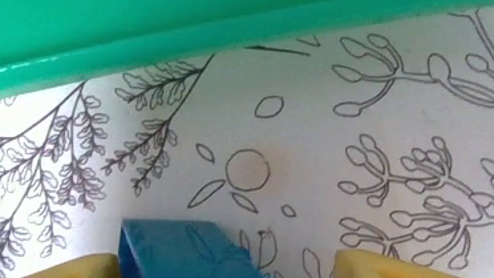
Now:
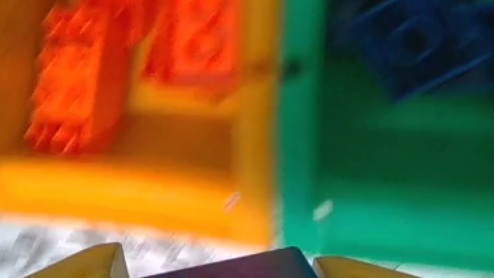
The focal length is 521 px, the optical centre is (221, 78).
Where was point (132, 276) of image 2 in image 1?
on the gripper
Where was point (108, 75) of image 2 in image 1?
out of view
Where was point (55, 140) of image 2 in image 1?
out of view
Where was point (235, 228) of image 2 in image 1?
out of view
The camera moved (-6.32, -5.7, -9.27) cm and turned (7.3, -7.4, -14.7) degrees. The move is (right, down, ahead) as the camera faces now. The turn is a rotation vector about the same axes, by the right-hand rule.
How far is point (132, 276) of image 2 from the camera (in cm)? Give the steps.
In image 1: it moves with the camera, so can't triangulate
Depth by eye ≈ 8.0 cm
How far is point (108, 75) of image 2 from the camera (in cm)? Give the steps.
In image 1: out of view, so can't triangulate
Depth by eye ≈ 21.4 cm
